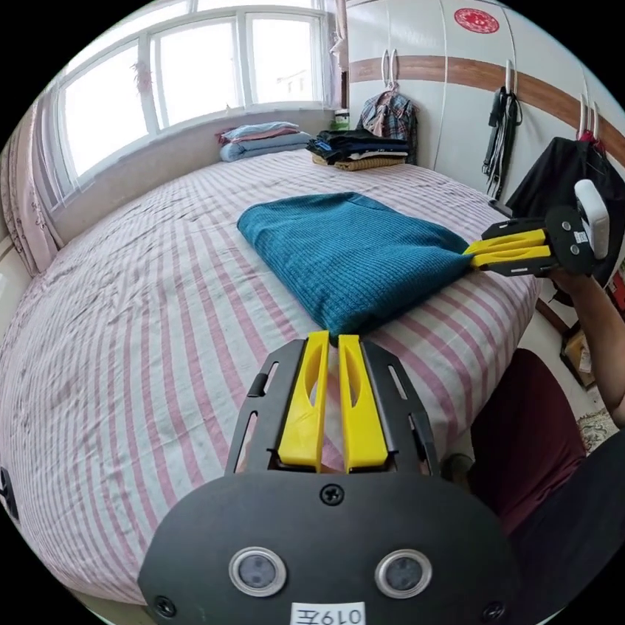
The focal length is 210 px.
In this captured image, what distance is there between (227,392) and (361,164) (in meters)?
0.937

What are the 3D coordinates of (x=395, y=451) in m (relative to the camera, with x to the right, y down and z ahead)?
(0.028, 0.047, 0.056)

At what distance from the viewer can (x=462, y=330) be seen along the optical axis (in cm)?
19.9

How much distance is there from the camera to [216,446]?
0.149 meters

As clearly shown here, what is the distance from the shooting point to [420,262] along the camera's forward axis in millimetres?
221

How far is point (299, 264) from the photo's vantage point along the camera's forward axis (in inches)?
9.72

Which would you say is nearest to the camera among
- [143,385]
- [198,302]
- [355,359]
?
[355,359]

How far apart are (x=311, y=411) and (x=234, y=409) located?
0.134 meters

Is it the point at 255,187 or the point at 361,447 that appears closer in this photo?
the point at 361,447

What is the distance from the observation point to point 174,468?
134 millimetres

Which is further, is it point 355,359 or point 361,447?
point 355,359

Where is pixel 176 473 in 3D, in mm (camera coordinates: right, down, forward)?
(-130, 143, 130)

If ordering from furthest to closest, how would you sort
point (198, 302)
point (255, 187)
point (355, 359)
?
point (255, 187)
point (198, 302)
point (355, 359)

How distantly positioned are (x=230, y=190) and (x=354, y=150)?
0.499m

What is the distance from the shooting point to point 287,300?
0.264m

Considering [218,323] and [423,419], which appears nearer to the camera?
[423,419]

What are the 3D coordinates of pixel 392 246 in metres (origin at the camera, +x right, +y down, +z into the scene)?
(0.110, -0.093, 0.268)

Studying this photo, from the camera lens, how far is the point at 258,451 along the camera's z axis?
5.9 cm

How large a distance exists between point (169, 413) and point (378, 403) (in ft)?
0.711

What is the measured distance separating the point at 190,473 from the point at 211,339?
149mm

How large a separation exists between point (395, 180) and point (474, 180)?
1072 millimetres

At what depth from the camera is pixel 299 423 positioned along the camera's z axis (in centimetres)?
6.9

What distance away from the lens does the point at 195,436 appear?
15.6 centimetres
